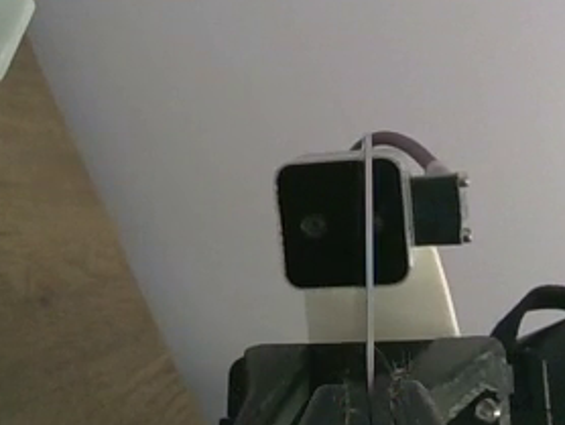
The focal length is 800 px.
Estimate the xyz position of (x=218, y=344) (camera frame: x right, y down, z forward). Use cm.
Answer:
(-6.1, 12.8, 80.4)

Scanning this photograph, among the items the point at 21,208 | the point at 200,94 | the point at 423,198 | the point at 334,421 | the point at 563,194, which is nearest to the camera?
the point at 334,421

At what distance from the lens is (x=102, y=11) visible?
83.0 centimetres

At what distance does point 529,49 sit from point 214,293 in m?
0.389

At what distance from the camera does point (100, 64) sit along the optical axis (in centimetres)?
83.0

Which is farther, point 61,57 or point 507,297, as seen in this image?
point 61,57

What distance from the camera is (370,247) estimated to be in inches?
9.90

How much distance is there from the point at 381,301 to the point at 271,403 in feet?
0.226

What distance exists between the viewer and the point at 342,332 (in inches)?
10.16

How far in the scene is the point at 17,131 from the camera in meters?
0.687

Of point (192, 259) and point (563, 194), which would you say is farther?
point (192, 259)

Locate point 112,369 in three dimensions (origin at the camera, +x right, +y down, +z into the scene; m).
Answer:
(-0.133, 0.122, 0.660)

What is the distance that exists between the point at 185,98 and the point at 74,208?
165mm

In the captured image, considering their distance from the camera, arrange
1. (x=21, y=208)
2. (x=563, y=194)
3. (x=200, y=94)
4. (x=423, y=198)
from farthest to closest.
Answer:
(x=200, y=94) → (x=563, y=194) → (x=21, y=208) → (x=423, y=198)

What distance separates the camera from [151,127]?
81.8cm

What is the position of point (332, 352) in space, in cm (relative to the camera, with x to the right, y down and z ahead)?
(1.6, 4.3, 24.9)

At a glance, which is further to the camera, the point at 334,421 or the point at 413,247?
the point at 413,247

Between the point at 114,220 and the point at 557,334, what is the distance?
0.583m

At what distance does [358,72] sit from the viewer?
77.4 cm

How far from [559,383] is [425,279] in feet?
0.291

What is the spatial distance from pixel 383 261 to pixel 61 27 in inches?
26.57

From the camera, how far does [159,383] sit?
0.719 metres

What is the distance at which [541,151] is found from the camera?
0.737 metres
